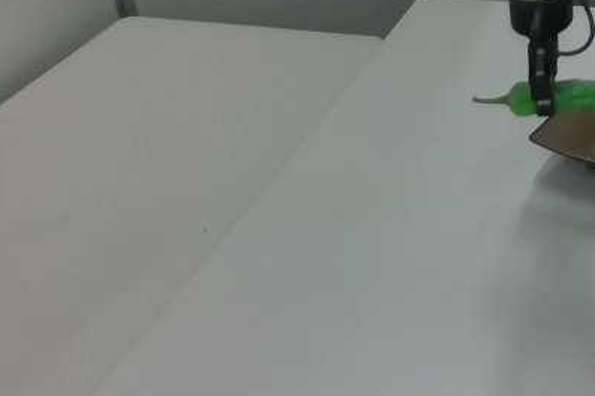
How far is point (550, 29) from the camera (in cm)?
108.2
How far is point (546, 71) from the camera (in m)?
1.093
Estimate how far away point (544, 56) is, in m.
1.107
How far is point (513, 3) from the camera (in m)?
1.080
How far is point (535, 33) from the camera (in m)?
1.088
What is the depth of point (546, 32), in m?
1.084
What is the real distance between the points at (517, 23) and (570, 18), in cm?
6.3
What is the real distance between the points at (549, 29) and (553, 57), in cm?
5.2
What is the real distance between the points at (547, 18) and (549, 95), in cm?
10.1
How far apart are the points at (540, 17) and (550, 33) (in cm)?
2.7
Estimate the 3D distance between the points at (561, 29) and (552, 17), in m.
0.023
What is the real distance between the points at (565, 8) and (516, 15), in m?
0.058
